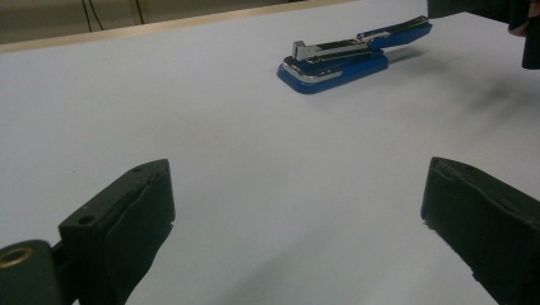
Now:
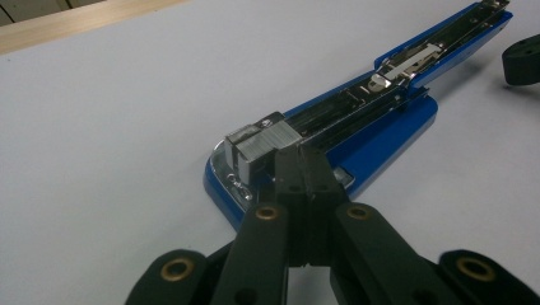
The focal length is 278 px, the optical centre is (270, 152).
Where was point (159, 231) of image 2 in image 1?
[260, 84]
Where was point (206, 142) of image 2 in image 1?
[277, 64]
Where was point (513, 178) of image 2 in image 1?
[418, 88]
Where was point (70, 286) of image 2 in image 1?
[229, 92]
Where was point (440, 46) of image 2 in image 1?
[389, 32]
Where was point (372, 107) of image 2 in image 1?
[352, 48]
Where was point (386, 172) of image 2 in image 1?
[358, 80]
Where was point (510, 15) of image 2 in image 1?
[430, 25]
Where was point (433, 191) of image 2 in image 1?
[379, 87]
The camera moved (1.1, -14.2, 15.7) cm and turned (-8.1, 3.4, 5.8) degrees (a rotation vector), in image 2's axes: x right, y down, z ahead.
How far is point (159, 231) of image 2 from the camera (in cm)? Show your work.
Same point in image 1: (260, 84)
Lens distortion: small
With the camera's turn undone = (260, 84) rotated by (8.1, -3.4, -5.8) degrees = (233, 42)
Parallax in y = 42 - 231 = -189 px
Pixels from centre = 42 - 152 = -110 px
Depth = (focal length * move down - pixels from centre * move ahead) / parallax = (278 * (-14.2) - (-110) * 15.7) / (-189) = (-3947.6 - (-1727)) / (-189) = -2220.6 / (-189) = 11.7 cm
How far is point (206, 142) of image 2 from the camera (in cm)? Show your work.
Same point in image 1: (277, 64)
Lens distortion: small
With the camera's turn undone = (277, 64) rotated by (8.1, -3.4, -5.8) degrees = (249, 19)
Parallax in y = 19 - 142 = -123 px
Pixels from centre = 19 - 152 = -133 px
Depth = (focal length * move down - pixels from centre * move ahead) / parallax = (278 * (-14.2) - (-133) * 15.7) / (-123) = (-3947.6 - (-2088.1)) / (-123) = -1859.5 / (-123) = 15.1 cm
